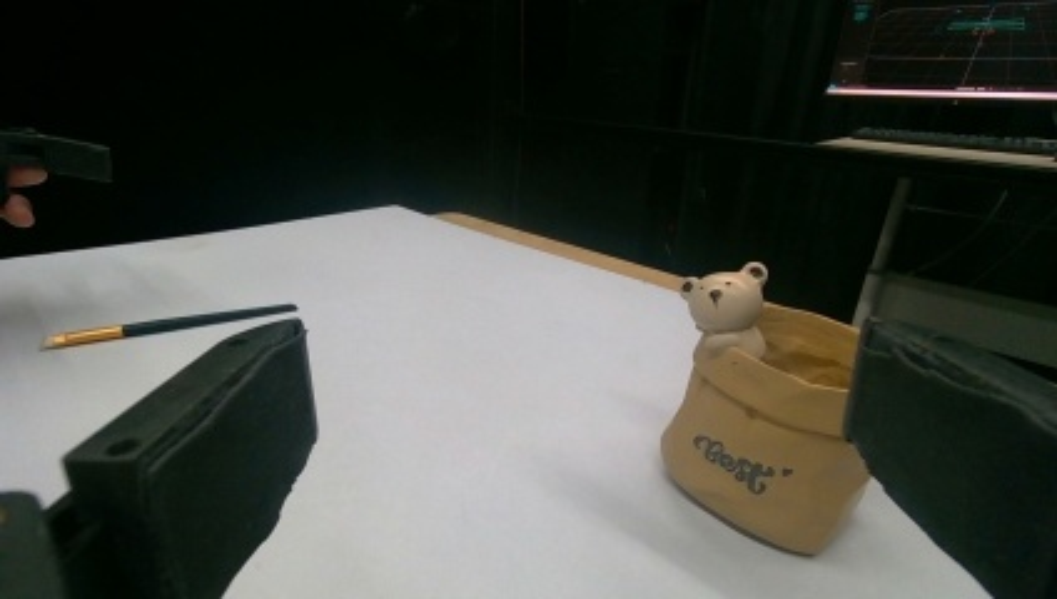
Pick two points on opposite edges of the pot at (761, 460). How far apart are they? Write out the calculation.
Physical span ≈ 9.9 cm
Opposite edges: (756, 537), (782, 309)
Apparent span = √((782 − 756)² + (537 − 309)²) = 229 px
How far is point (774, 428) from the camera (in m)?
0.20
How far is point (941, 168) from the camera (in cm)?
92.9
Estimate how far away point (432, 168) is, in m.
1.54
